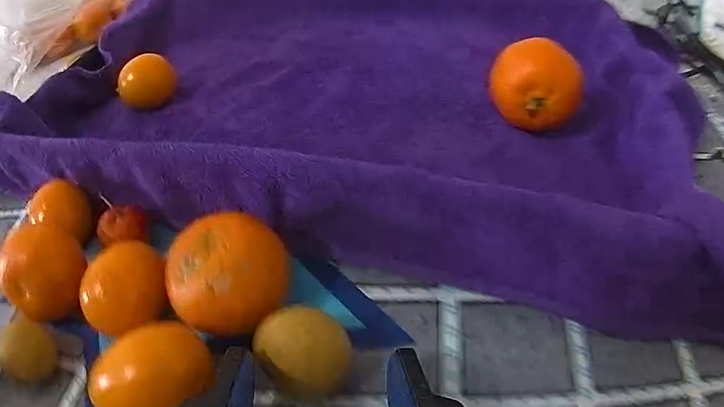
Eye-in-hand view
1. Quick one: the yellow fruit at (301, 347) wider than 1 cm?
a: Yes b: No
a: Yes
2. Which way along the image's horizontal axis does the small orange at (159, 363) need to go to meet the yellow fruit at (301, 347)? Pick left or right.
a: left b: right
b: right
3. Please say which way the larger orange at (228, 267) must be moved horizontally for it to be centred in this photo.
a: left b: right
b: right
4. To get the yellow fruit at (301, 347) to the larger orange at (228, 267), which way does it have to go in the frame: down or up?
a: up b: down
a: up
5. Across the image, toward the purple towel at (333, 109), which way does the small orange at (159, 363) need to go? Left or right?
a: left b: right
b: right
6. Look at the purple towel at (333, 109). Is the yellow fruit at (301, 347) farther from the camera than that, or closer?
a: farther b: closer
b: closer
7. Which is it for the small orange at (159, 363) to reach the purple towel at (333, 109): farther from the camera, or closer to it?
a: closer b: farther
b: farther
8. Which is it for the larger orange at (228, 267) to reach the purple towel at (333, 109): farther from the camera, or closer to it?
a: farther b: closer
a: farther
